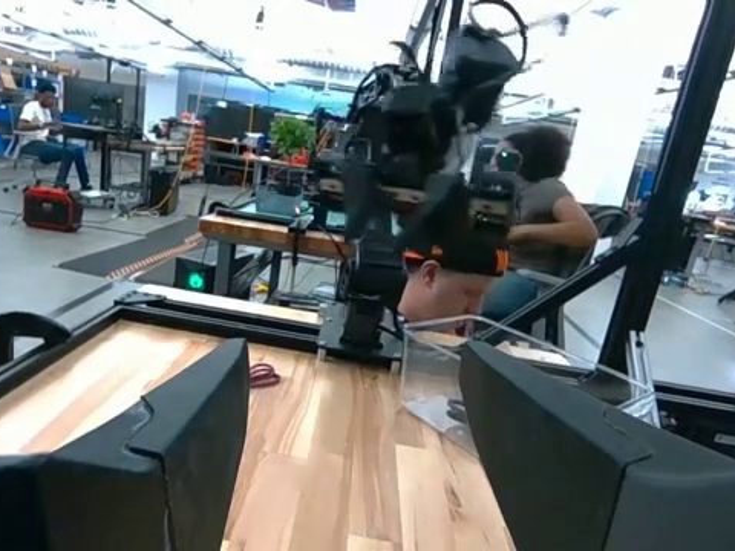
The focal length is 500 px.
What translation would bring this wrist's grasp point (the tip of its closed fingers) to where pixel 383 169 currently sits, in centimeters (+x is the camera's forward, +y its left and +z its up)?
(33.9, -1.3, 11.5)

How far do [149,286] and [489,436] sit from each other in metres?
0.852

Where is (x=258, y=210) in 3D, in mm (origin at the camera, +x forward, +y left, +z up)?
(2054, 462, 274)

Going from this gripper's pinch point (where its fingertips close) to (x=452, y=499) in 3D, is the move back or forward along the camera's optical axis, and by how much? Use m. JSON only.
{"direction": "forward", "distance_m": 0.354}

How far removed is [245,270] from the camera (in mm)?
2333

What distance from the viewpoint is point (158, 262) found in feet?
13.172

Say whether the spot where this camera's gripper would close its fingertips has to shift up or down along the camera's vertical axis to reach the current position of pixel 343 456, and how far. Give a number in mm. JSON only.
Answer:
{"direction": "down", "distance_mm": 163}

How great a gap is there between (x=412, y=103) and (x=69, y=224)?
4991 mm

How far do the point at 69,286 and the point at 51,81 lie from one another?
9.842 ft

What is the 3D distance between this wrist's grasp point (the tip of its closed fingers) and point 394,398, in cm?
54.5

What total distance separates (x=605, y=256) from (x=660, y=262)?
0.222 ft

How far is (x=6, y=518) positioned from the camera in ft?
0.109

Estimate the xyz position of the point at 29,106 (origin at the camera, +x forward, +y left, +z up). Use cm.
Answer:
(475.4, 345.1, 173.6)

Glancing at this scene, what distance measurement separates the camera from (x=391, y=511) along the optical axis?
431mm

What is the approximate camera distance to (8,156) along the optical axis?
4.835 m

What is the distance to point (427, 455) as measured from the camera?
0.526 m

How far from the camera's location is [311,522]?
40.0 centimetres

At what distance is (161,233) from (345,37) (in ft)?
8.856

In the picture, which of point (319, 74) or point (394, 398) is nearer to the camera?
point (394, 398)

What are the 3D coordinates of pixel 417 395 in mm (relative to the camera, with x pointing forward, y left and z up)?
(609, -59, -146)

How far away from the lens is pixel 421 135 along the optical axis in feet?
1.440

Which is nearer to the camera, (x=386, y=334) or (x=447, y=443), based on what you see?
(x=447, y=443)

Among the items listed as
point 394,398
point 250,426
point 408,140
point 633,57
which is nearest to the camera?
point 408,140

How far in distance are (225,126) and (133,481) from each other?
18.262ft

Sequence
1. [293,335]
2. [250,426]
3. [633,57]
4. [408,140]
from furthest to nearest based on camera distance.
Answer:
[633,57], [293,335], [250,426], [408,140]

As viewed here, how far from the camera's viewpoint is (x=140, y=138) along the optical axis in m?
5.116

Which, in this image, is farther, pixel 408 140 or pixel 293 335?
pixel 293 335
